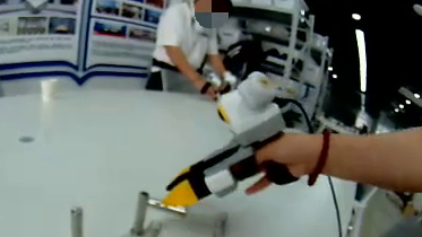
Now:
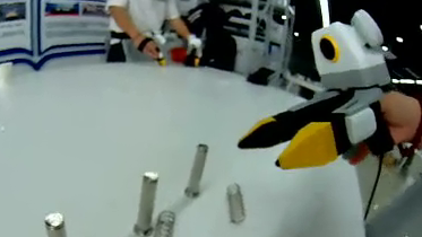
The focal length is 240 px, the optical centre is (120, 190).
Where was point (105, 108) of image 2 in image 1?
[133, 137]
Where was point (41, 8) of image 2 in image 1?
[90, 26]
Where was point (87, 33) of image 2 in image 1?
[131, 56]
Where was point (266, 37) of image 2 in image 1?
[301, 78]
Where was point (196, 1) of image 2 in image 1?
[237, 37]
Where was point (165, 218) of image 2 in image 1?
[154, 226]
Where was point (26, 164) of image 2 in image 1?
[62, 173]
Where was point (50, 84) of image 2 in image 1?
[90, 105]
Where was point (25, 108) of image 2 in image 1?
[66, 126]
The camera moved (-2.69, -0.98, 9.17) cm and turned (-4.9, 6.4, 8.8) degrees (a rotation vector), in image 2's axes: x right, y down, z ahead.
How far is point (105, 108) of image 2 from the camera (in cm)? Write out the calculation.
In image 1: (133, 137)
Lens distortion: small
Corrected for the turn = (133, 137) rotated by (4.9, -6.4, -8.8) degrees = (96, 116)
Parallax in x = 96 − 105 = -9 px, too small to triangulate
Estimated depth ≈ 48.5 cm
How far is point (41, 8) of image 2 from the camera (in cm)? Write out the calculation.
In image 1: (90, 26)
Lens distortion: too large to triangulate
Estimated depth ≈ 162.8 cm
